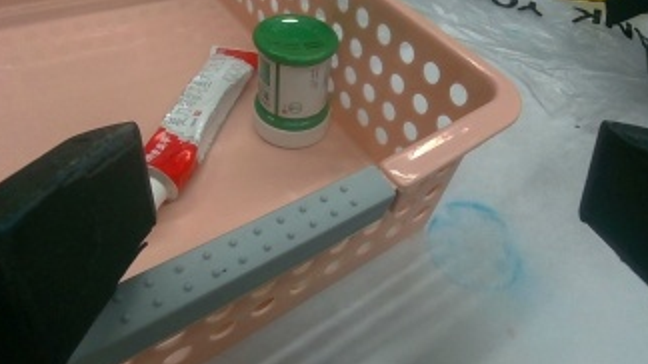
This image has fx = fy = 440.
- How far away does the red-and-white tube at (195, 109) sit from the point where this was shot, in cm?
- 21.3 centimetres
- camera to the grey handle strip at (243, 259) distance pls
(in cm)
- 9.3 centimetres
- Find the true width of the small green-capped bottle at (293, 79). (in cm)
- 3.4 centimetres
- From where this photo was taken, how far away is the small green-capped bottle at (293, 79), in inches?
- 7.8 inches
